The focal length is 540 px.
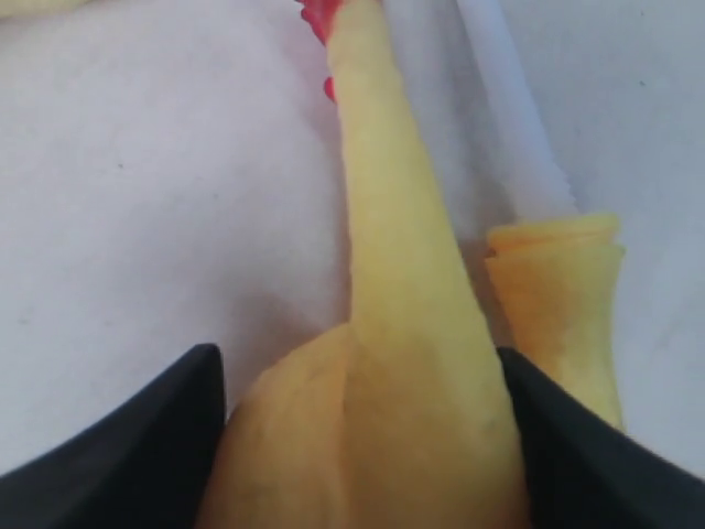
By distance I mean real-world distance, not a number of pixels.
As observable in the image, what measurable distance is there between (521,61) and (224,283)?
0.433 feet

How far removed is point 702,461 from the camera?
7.90 inches

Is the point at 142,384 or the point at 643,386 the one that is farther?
the point at 643,386

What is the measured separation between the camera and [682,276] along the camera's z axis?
0.21m

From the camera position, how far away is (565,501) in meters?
0.08

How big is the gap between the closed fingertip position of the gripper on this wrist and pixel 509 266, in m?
0.06

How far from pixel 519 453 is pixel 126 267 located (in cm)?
10.8

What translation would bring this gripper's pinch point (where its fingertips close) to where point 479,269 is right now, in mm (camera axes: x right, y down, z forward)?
(40, -22, 57)

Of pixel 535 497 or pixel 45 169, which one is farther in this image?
pixel 45 169

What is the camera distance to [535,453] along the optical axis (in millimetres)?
90

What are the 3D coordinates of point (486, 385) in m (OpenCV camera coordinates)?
(0.022, 0.024, 0.088)

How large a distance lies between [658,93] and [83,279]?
21.7cm

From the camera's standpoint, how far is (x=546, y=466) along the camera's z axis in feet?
0.28

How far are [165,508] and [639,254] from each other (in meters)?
0.18

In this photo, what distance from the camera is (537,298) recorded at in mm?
146

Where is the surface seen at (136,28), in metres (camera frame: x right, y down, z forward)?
(-0.061, -0.060, 0.155)

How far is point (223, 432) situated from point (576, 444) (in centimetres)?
7.0

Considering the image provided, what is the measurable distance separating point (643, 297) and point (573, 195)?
0.152 feet

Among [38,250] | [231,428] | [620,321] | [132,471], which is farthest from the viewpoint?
[620,321]

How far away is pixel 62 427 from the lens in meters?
0.14

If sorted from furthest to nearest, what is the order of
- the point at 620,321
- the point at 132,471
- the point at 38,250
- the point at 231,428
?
the point at 620,321 > the point at 38,250 > the point at 231,428 > the point at 132,471

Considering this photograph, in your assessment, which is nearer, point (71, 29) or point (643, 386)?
point (71, 29)

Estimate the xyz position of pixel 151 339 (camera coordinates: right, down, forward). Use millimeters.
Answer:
(-53, 27, 145)

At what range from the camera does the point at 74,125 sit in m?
0.15

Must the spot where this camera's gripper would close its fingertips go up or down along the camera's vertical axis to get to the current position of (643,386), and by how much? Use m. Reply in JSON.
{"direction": "down", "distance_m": 0.020}

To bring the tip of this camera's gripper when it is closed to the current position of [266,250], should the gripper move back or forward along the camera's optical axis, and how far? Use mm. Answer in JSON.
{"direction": "forward", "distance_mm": 39}

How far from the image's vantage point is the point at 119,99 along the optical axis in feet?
0.50
